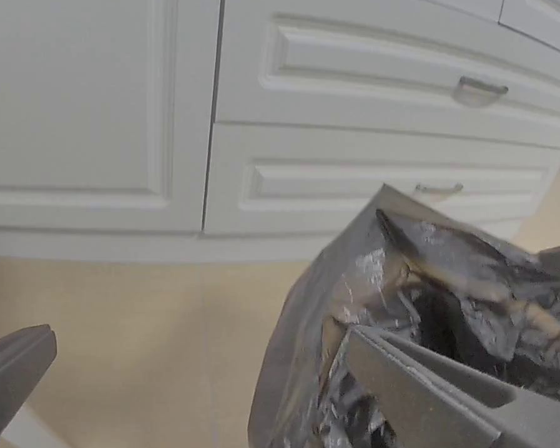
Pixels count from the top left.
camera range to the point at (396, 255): 23 centimeters
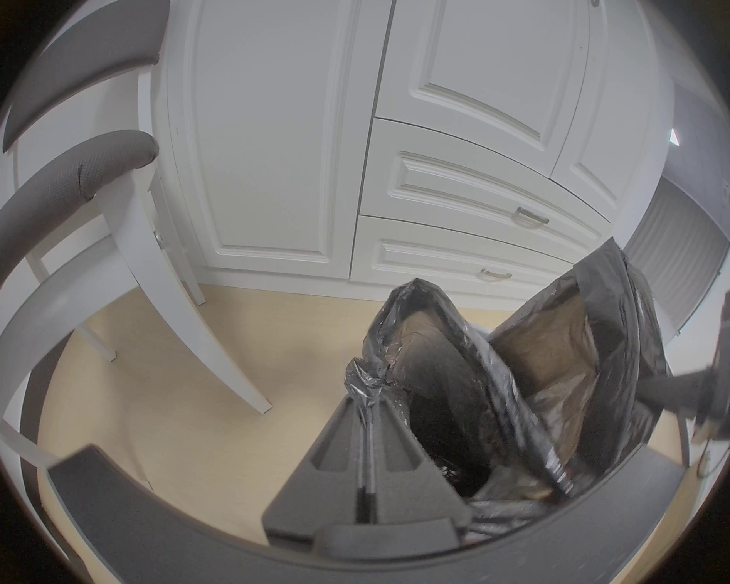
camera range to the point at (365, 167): 32 centimeters
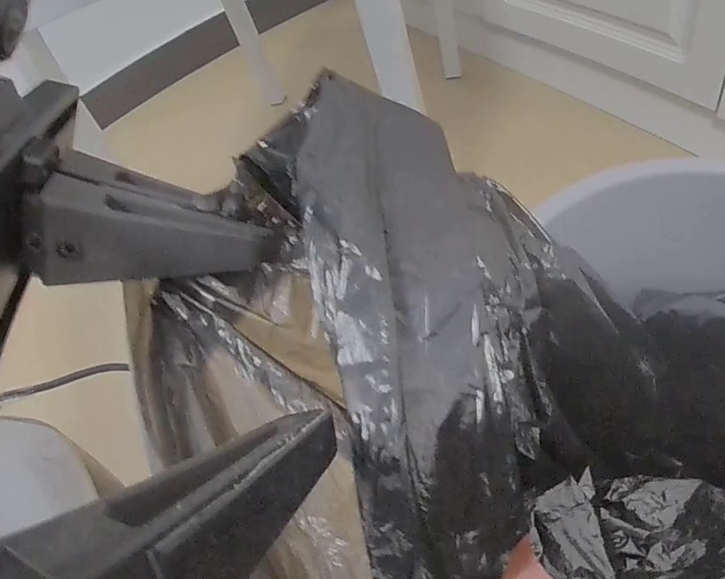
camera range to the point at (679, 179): 18 centimeters
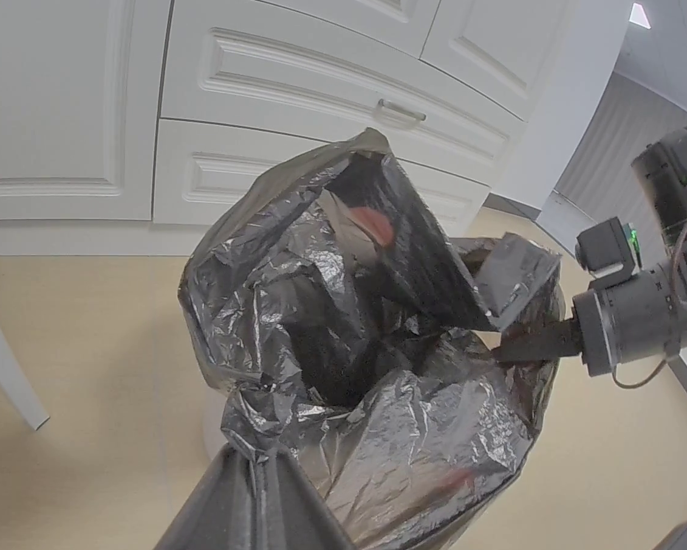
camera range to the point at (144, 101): 34 centimeters
